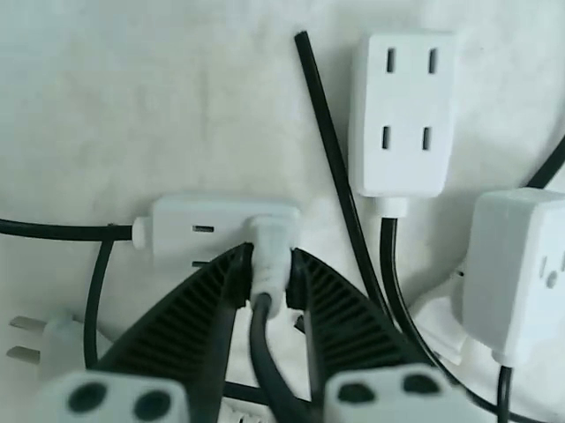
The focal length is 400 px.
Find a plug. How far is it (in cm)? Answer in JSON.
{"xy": [401, 122], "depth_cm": 11.7}
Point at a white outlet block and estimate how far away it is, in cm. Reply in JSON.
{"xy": [189, 228], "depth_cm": 14.4}
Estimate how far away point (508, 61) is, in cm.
13.3
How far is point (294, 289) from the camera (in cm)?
12.3
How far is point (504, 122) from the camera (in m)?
0.137
